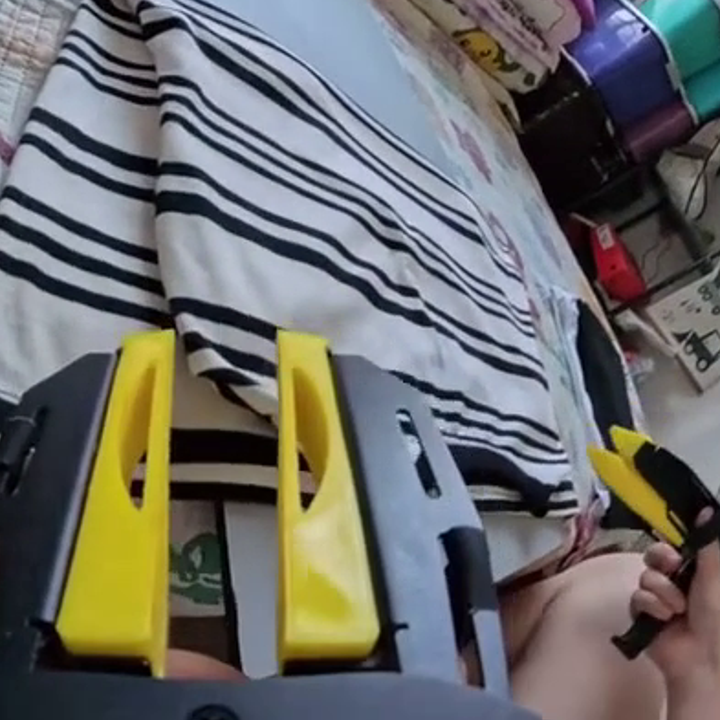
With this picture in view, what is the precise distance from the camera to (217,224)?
0.308 metres

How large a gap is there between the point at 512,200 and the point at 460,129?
234 millimetres

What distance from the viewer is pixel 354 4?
3.221 ft

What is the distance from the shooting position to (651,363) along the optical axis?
2689 millimetres

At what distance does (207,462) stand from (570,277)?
1548 mm

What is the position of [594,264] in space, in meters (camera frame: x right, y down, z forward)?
(1.273, -0.479, 2.650)

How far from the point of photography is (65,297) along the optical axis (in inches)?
9.07

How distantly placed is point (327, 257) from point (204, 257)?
0.415 ft

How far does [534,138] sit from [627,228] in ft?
3.494

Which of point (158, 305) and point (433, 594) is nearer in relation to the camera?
point (433, 594)

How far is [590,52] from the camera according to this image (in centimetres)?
221.5

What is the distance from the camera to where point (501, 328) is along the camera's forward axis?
0.645 m

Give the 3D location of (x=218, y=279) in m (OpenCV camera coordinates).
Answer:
(-0.081, -0.047, 0.289)

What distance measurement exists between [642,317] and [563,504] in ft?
7.908

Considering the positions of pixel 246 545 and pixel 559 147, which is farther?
pixel 559 147

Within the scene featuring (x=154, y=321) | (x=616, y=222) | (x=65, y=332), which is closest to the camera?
(x=65, y=332)

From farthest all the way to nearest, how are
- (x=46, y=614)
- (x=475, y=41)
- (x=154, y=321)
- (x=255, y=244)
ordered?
(x=475, y=41)
(x=255, y=244)
(x=154, y=321)
(x=46, y=614)

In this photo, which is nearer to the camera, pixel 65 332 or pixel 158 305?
pixel 65 332

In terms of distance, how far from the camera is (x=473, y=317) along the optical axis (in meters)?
0.592

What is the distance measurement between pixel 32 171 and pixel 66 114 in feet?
0.241

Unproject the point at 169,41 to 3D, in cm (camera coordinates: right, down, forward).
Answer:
(-14.2, -25.9, 34.5)

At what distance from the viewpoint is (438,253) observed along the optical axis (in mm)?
589

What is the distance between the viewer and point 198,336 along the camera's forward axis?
0.854ft
